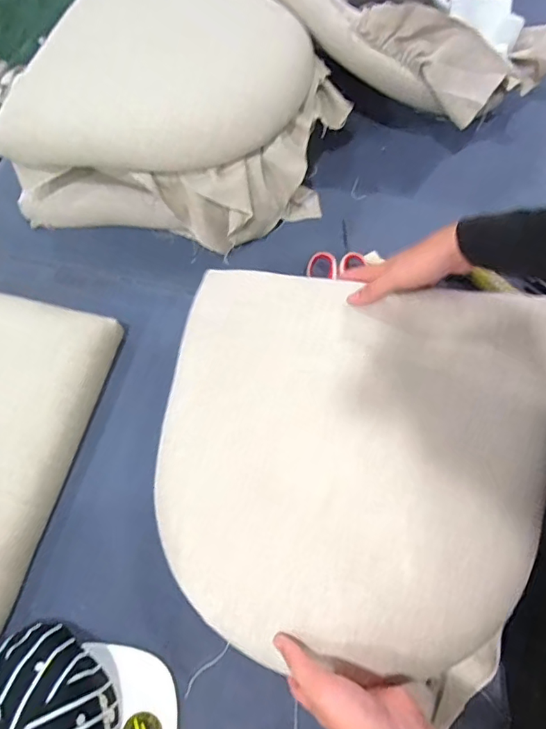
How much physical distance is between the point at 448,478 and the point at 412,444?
50 mm

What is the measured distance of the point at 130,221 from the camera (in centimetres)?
88.6

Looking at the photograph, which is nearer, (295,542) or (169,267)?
(295,542)

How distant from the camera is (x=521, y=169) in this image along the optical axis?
92.4 cm

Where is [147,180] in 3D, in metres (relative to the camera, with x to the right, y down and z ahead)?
(-0.197, -0.288, 0.764)

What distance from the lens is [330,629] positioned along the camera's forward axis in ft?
1.664

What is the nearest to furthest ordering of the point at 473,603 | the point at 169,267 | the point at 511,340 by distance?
the point at 473,603 < the point at 511,340 < the point at 169,267

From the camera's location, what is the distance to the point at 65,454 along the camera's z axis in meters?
0.679

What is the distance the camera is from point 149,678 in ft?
1.932

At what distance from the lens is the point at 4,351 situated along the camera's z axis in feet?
2.326

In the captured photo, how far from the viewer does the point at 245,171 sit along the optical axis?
2.503 ft

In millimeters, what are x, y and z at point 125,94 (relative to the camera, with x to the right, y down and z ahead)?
(-212, -387, 700)

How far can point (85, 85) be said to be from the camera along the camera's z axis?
71.1cm

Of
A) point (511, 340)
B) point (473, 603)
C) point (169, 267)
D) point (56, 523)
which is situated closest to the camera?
point (473, 603)

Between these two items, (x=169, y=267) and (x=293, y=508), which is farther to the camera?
(x=169, y=267)

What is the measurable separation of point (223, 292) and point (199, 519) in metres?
0.299

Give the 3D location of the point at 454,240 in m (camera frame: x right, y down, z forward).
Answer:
(0.188, -0.129, 0.513)

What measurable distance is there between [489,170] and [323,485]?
2.338 ft

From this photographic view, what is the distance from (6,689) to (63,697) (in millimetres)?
58

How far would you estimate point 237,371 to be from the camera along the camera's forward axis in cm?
62.1

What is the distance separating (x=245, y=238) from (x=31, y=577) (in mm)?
591

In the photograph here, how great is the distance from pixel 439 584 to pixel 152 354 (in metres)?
0.511

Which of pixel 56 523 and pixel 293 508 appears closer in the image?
pixel 293 508
